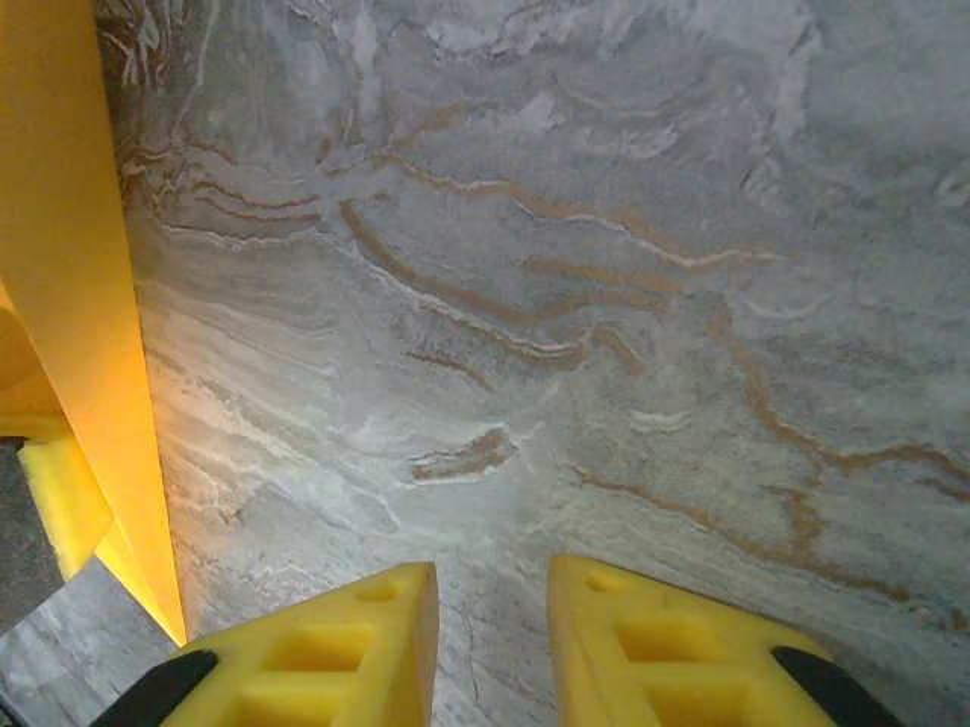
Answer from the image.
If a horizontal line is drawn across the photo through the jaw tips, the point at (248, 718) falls below it.
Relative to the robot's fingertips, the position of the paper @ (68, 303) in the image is higher.
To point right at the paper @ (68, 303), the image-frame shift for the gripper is up.
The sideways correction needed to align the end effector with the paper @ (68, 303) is 9.8 centimeters to the left.
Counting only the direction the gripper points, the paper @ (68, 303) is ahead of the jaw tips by 6.1 centimeters.
